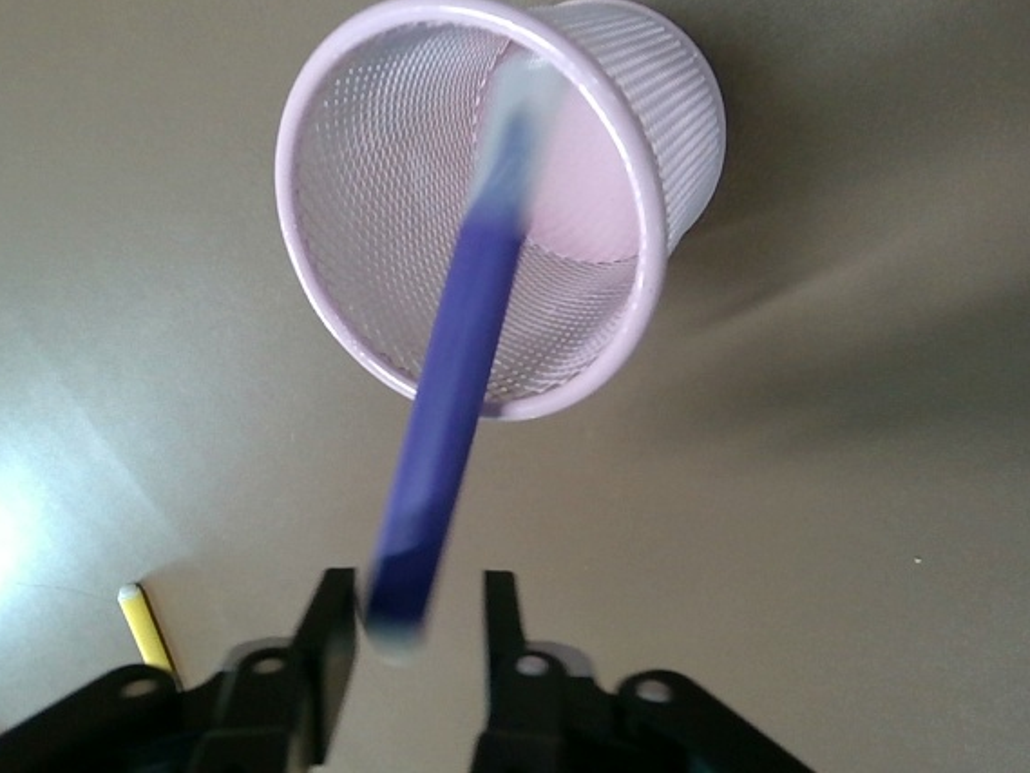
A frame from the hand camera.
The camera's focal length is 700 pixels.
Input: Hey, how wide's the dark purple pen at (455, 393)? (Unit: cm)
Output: approx. 1.4 cm
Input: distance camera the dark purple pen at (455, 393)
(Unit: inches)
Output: approx. 5.6 in
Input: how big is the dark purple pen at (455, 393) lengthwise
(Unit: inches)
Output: approx. 5.0 in
